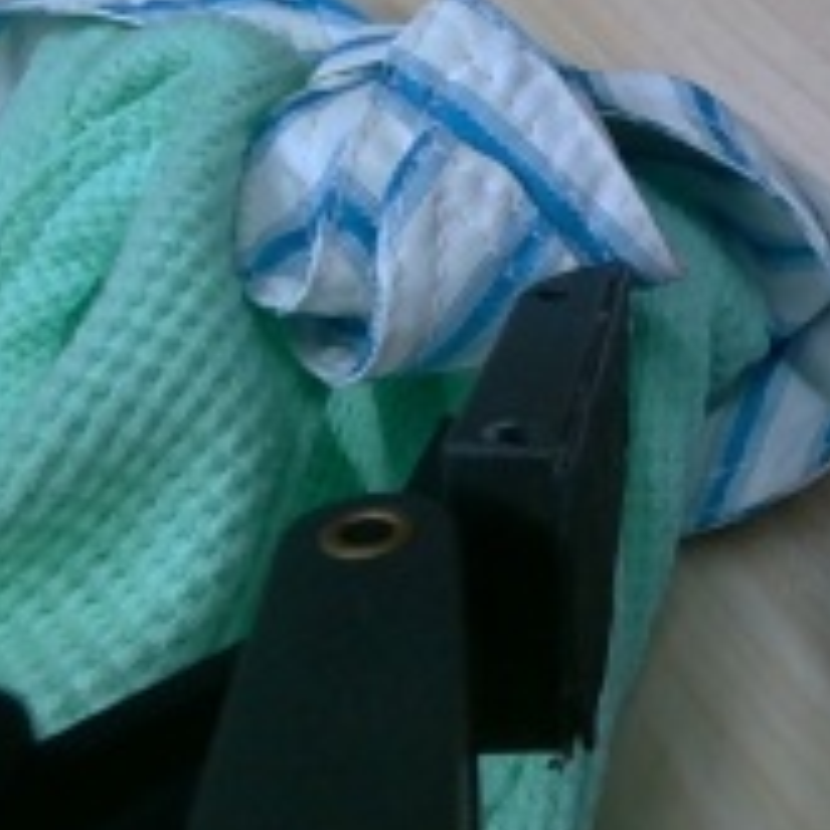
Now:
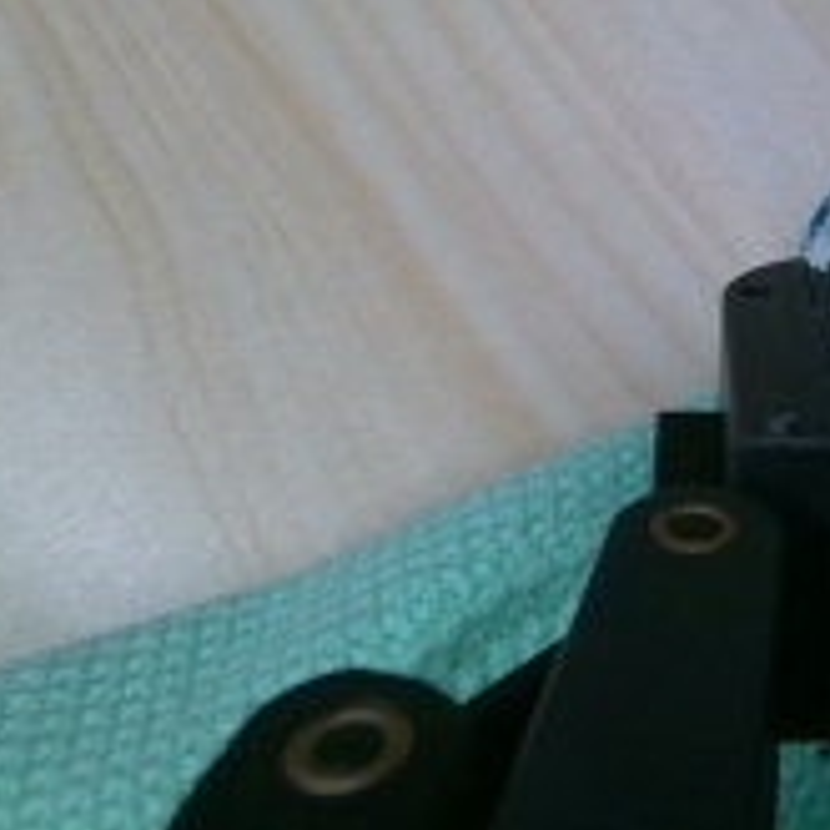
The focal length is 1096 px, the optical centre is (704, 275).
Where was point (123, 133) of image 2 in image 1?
hidden
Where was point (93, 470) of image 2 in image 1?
hidden
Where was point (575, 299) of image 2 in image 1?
hidden
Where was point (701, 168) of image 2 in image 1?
[614, 29]
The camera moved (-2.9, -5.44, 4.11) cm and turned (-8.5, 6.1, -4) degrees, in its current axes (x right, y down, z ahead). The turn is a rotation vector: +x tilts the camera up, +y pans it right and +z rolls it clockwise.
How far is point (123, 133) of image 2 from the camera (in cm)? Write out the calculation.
Same point in image 1: hidden, so can't triangulate
Depth ≈ 12.8 cm
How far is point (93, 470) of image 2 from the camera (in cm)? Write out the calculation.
Same point in image 1: hidden, so can't triangulate
Depth ≈ 11.5 cm
